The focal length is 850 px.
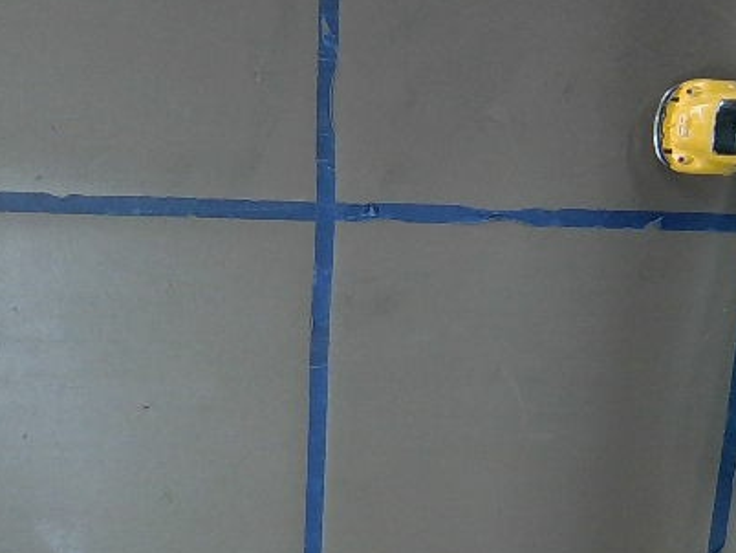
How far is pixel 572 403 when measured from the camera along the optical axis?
18.78 inches

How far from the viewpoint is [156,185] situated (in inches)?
17.28

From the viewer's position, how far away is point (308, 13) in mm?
430

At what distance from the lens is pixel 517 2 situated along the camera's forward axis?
43.7 cm

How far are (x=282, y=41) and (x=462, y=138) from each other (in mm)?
105

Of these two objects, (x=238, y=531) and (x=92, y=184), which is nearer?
(x=92, y=184)

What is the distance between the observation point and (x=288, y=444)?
0.468 m

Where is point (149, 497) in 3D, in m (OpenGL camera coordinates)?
(-0.122, -0.123, -0.467)

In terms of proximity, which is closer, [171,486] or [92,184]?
[92,184]

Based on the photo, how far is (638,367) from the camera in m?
0.476

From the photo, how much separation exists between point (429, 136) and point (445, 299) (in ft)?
0.287

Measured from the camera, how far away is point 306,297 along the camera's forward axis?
1.492 feet

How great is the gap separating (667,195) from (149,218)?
277 millimetres

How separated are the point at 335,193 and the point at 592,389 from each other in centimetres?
18.1

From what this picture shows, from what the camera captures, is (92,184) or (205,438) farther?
(205,438)

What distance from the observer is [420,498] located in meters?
0.480

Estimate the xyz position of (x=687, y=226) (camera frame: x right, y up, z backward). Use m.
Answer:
(0.174, 0.027, -0.465)

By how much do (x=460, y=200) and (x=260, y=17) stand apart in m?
0.138

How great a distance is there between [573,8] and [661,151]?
87 mm

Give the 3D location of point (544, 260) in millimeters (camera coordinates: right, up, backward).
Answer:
(96, 8, -462)

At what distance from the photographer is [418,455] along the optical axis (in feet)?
1.558
